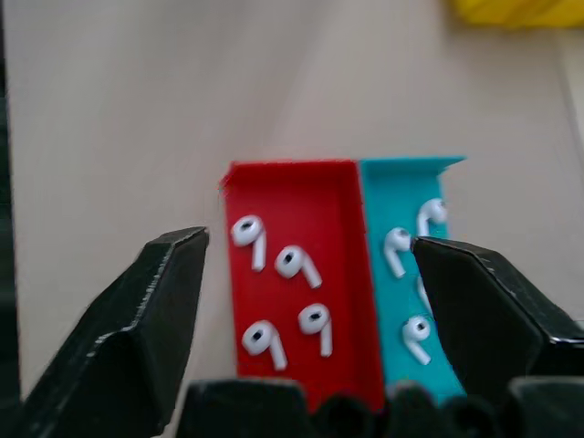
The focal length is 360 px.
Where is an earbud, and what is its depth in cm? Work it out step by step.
Location: (315, 317)
Opposite edges: (304, 333), (331, 328)
Size in pixels = √((331 − 304)² + (333 − 328)²) = 27 px
Real size ≈ 1.5 cm
Distance = focal length × real size ÷ size in pixels = 360 × 1.5 ÷ 27 = 20.0 cm
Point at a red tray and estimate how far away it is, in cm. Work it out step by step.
Location: (307, 201)
Opposite edges: (233, 292), (370, 281)
Size in pixels = √((370 − 233)² + (292 − 281)²) = 137 px
Real size ≈ 7.4 cm
Distance = focal length × real size ÷ size in pixels = 360 × 7.4 ÷ 137 = 19.4 cm
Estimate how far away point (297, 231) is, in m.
0.209
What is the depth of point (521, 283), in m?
0.068
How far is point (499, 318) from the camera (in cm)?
6.7
